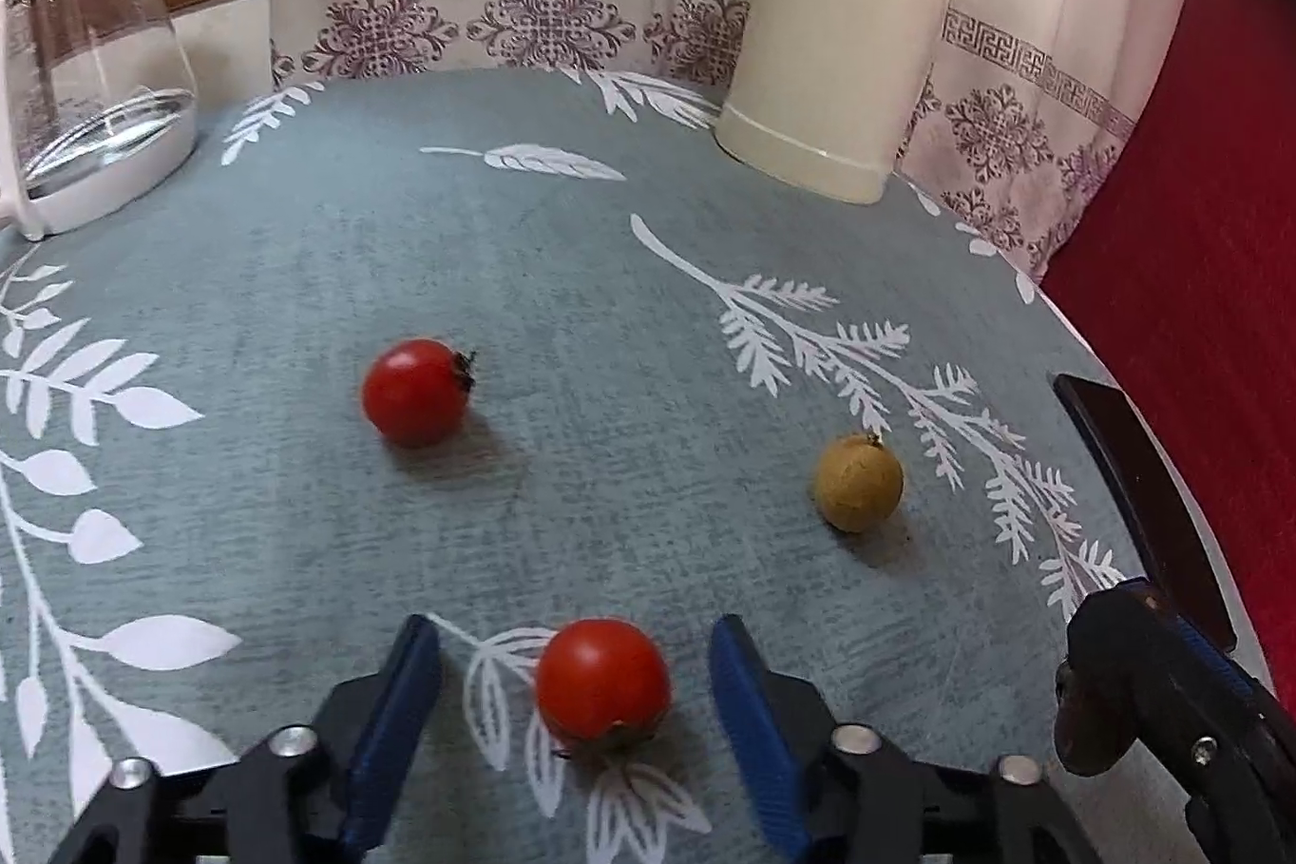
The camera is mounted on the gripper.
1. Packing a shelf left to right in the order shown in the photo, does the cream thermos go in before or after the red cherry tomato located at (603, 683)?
after
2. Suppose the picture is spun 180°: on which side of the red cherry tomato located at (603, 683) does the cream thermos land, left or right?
left
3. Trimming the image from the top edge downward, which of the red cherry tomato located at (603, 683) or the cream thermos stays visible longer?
the red cherry tomato
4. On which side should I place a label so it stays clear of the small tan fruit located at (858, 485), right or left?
left
